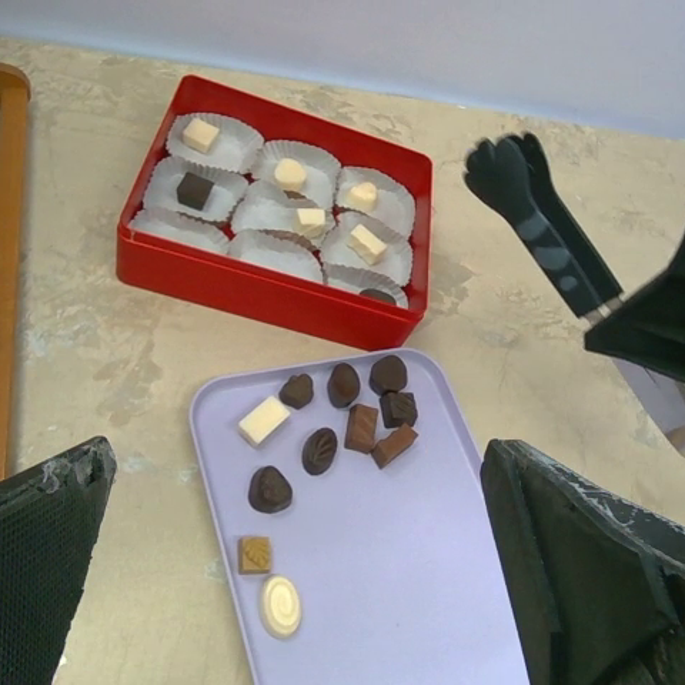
The translation of the red box at [193, 274] that puts it where the chocolate at [318, 450] is, in camera coordinates, is 0.10 metres right, 0.13 metres down and 0.02 metres back.
Sliding the red box at [193, 274] over to the lilac tray at [381, 538] would move it in the image in this vertical direction: down.
from the camera's view, the red box at [193, 274] is, relative to the lilac tray at [381, 538], on the left.
